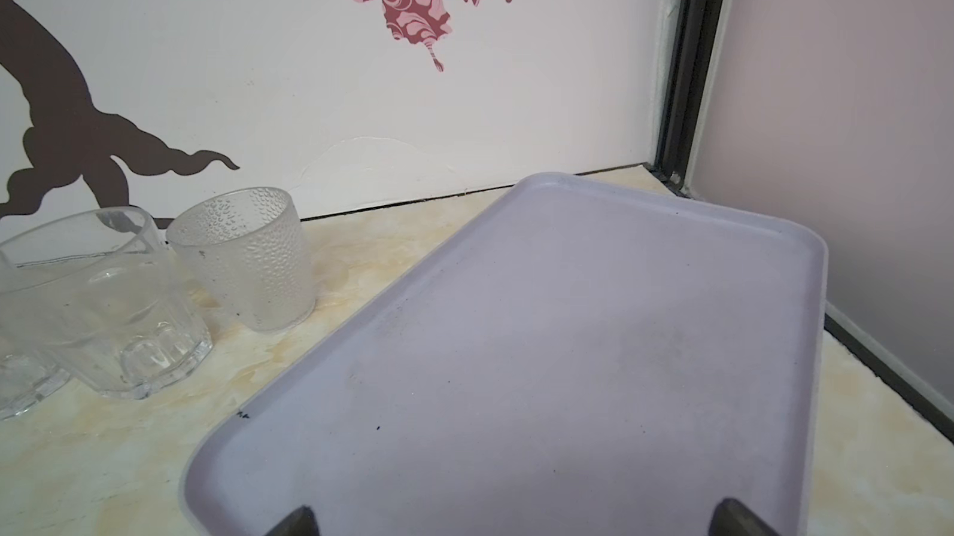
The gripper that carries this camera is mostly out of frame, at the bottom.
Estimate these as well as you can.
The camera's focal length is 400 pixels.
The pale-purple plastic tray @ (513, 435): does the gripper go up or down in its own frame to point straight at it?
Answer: Down.
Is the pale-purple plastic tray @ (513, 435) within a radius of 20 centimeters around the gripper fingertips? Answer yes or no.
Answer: Yes.
